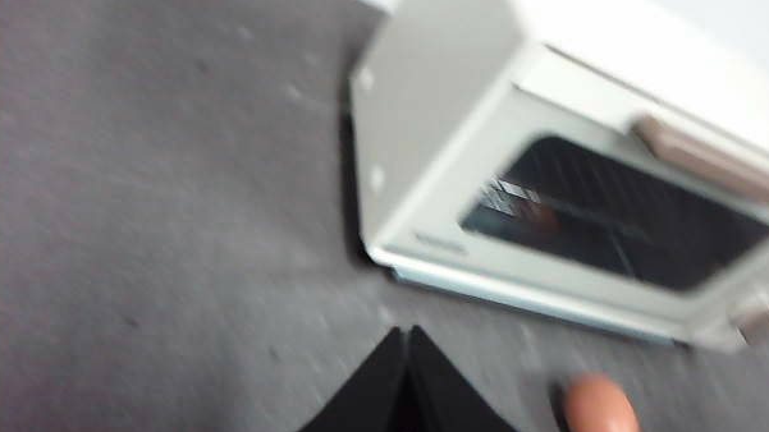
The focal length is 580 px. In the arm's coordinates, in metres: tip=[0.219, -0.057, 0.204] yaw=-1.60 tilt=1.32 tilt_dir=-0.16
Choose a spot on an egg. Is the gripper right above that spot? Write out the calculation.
Egg: pixel (600, 419)
Where the gripper would land: below the image
Error right in the image ≈ 0.218 m
Error up in the image ≈ 0.136 m
Image right, in the arm's axes = (cos(yaw), sin(yaw)) = (cos(-1.60), sin(-1.60)) = (-0.029, -1.000)
Image up, in the arm's axes = (-sin(yaw), cos(yaw)) = (1.000, -0.029)
Move = error right * image right + error up * image up = 0.218 * (-0.029, -1.000) + 0.136 * (1.000, -0.029) = (0.130, -0.222) m
Goal = tip + move = (0.219, -0.057) + (0.130, -0.222) = (0.349, -0.279) m
Distance to move = sqrt(0.130^2 + (-0.222)^2) = 0.257 m
Lined up (within 0.02 m)? 0.257 >= 0.02, so no
